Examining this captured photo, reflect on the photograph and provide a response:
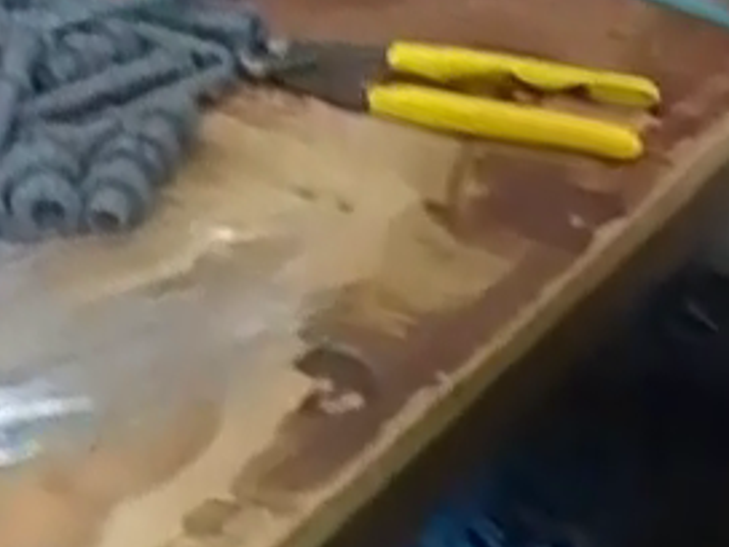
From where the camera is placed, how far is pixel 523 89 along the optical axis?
592 millimetres

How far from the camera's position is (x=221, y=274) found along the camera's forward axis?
524mm

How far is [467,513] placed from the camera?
89.0 cm

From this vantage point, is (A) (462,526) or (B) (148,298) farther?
(A) (462,526)

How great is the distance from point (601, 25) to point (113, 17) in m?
0.21

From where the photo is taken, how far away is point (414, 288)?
1.679 ft

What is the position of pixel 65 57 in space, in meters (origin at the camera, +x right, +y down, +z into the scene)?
(-0.117, -0.085, 0.602)

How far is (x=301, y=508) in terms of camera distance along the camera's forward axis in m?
0.43

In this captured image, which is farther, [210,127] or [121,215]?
[210,127]

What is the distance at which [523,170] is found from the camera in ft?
1.85

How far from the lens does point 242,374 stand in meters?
0.48

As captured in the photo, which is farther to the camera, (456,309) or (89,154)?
(89,154)

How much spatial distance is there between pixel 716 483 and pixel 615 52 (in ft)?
1.37

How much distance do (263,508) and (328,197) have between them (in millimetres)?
159

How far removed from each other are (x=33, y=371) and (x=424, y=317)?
127 mm

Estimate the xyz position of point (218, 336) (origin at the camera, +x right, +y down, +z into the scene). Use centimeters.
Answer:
(-4.8, 2.1, 49.4)

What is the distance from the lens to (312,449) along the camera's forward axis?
17.85 inches

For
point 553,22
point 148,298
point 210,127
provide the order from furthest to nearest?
point 553,22 > point 210,127 > point 148,298

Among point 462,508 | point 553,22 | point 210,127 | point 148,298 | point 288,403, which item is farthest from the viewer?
point 462,508

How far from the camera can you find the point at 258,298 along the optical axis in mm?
506

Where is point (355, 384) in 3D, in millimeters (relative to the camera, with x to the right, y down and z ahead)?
(-3, 36, 475)

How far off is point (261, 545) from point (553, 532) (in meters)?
0.48

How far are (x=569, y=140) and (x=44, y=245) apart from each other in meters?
0.20
